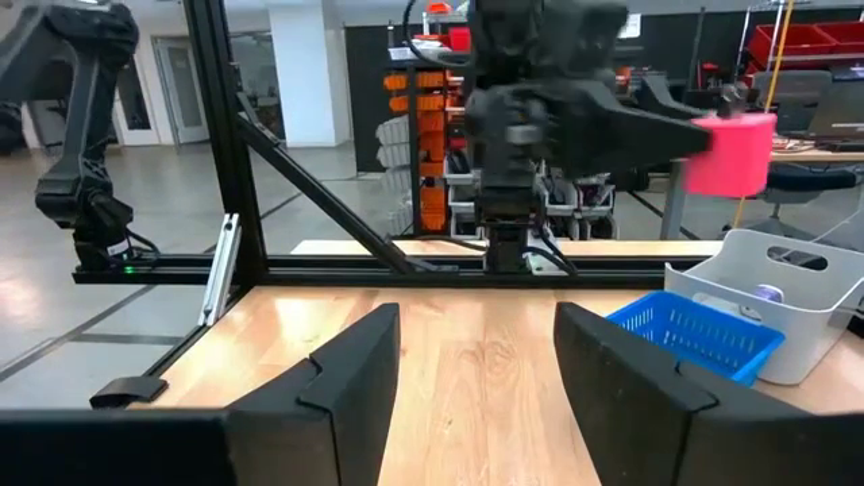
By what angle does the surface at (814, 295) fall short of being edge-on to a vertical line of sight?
~4 degrees

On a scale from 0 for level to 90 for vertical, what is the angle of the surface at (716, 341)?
~87 degrees

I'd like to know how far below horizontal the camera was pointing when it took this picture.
~21 degrees

